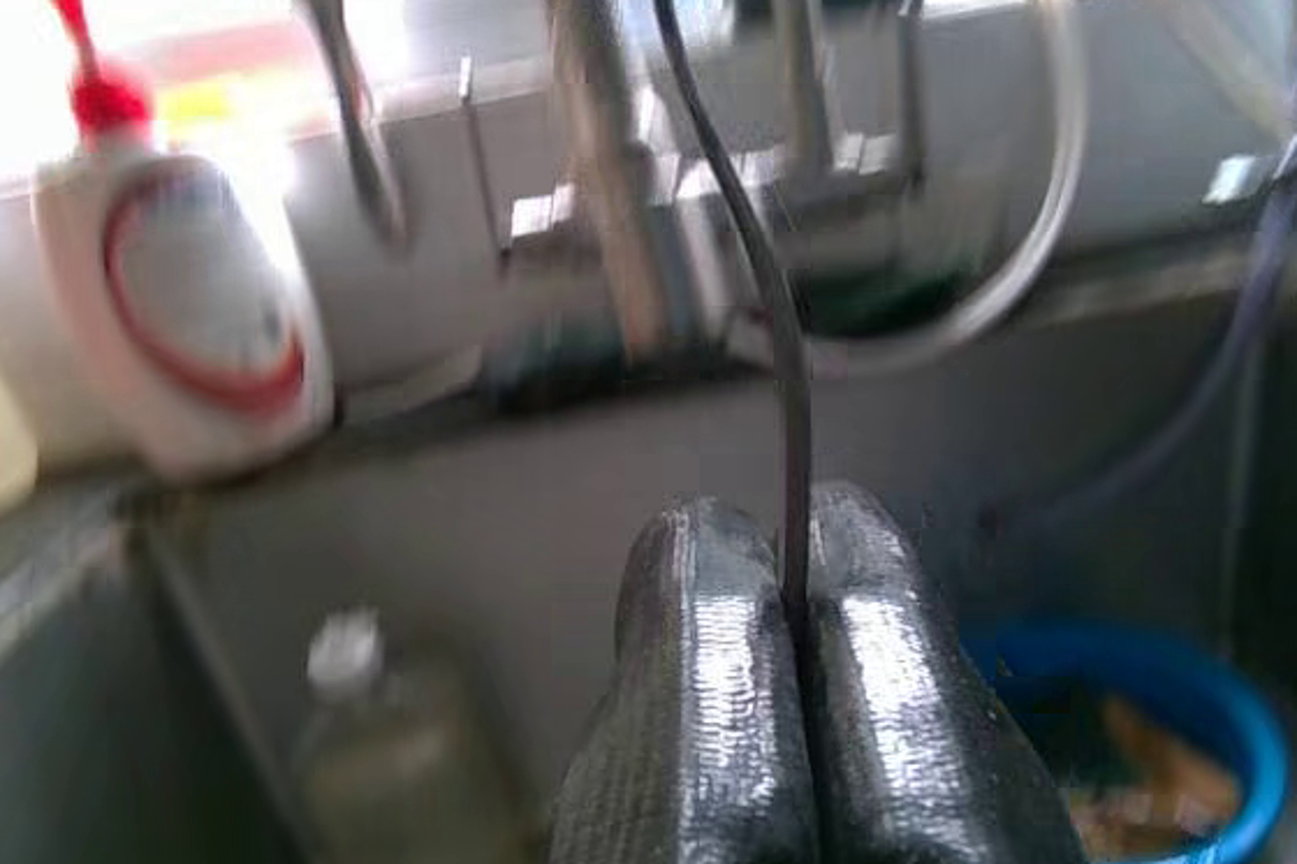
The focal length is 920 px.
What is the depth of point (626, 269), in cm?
18.9
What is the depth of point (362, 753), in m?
0.374
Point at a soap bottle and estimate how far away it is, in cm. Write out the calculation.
Pixel: (181, 293)
Edges: (113, 65), (235, 471)
Size in pixels = sqrt((235 - 113)^2 + (471 - 65)^2) = 424 px
True size: about 16.2 cm
Depth = focal length * true size / size in pixels = 920 * 16.2 / 424 = 35.2 cm
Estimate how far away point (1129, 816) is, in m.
0.383
